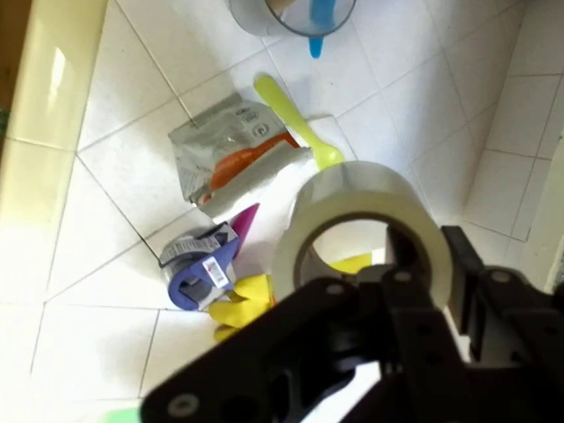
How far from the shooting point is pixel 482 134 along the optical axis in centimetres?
65.6

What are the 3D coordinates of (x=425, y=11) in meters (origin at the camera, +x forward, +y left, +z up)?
(0.577, -0.179, 0.250)

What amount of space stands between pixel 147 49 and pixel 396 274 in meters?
0.423

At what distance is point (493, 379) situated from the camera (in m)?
0.088

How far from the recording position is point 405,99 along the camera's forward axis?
1.950 ft

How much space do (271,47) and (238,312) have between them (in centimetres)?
29.1

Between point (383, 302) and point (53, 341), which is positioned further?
point (53, 341)

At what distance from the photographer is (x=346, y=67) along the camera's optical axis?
555mm

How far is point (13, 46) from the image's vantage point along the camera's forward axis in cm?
113.3

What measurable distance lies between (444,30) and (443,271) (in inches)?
21.24

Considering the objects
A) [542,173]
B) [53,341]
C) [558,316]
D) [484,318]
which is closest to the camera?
[558,316]

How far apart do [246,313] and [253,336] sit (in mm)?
437

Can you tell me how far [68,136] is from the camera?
467 mm

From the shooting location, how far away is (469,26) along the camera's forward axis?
606 mm

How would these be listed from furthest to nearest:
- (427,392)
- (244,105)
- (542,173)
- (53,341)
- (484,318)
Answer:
(542,173) → (53,341) → (244,105) → (484,318) → (427,392)

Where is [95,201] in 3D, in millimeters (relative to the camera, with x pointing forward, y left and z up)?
(491, 181, 10)

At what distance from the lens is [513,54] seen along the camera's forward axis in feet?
2.111

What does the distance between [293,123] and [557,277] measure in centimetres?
35.8

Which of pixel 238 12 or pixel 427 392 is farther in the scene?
pixel 238 12

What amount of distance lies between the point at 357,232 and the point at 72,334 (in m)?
0.326

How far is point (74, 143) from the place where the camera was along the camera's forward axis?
1.545ft

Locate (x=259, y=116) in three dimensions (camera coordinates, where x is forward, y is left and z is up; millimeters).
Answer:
(433, 20, 86)

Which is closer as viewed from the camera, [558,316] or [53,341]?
[558,316]
